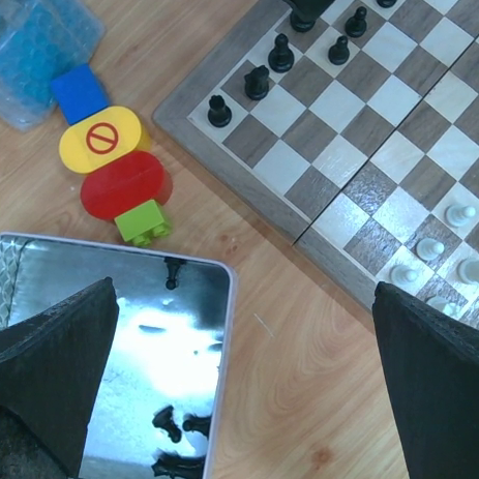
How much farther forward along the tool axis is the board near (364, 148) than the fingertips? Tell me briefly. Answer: Around 17.5 centimeters to go.
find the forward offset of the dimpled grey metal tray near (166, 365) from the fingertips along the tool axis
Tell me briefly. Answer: About 5.6 centimeters, forward only.
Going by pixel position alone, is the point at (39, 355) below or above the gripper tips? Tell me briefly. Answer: The point at (39, 355) appears below the gripper tips in the shot.
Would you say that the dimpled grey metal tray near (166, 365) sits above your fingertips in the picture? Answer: No.
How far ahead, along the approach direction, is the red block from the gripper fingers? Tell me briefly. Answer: 15.3 centimeters forward.
